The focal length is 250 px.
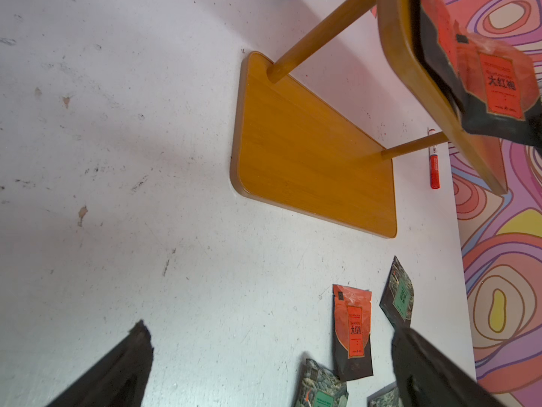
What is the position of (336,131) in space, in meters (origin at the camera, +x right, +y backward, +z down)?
(0.083, -0.315, -0.085)

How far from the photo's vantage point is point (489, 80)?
0.183m

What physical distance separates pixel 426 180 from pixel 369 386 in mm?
413

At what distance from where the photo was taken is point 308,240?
266 millimetres

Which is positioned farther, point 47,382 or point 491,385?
point 491,385

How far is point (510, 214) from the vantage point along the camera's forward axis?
25.32 inches

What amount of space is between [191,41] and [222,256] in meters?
0.167

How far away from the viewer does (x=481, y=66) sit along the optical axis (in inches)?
7.26

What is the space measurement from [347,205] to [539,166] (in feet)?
2.169

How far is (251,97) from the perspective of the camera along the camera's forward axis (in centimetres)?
22.9

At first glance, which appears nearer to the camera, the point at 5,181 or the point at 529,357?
the point at 5,181

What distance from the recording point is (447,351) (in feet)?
1.550

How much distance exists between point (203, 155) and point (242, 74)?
0.292 ft

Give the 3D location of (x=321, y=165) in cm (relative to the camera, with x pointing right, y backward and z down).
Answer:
(5.8, -28.5, -4.1)

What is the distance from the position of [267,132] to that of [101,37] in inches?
5.33

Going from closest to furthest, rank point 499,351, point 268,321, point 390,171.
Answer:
point 268,321 < point 390,171 < point 499,351

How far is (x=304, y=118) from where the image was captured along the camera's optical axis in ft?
0.904

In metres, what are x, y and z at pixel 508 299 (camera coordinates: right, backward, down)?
(0.576, -0.609, 0.217)

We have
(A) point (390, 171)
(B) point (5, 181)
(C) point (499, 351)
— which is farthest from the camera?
(C) point (499, 351)

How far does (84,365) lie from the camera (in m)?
0.135

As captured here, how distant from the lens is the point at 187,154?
190mm

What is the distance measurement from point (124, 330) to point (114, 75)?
0.151 m

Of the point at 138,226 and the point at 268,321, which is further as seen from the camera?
the point at 268,321
